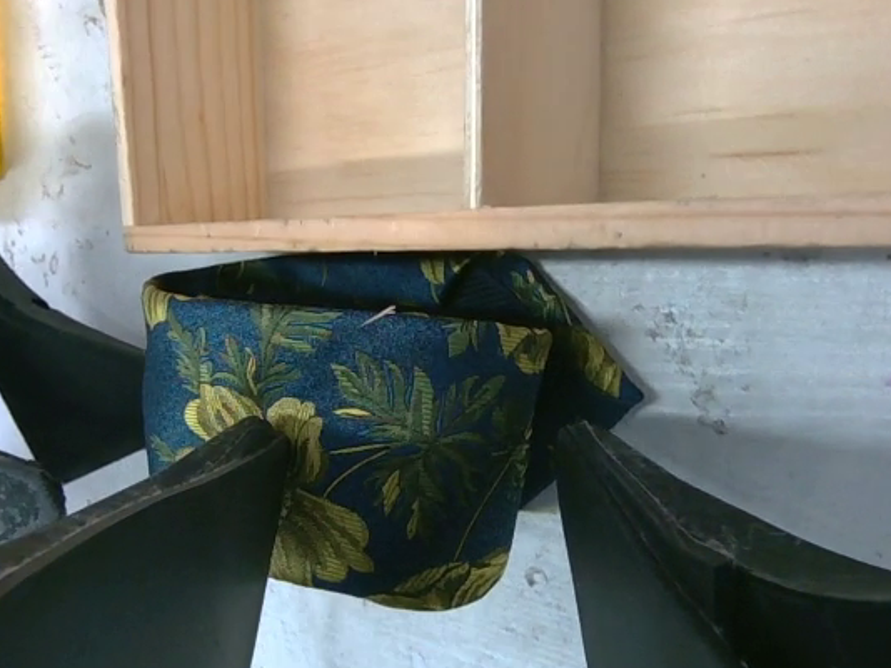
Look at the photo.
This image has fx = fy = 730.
The wooden tray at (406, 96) has a depth from the camera of 185 millimeters.
Laterally, the wooden tray lies away from the gripper tips by 4 millimeters left.
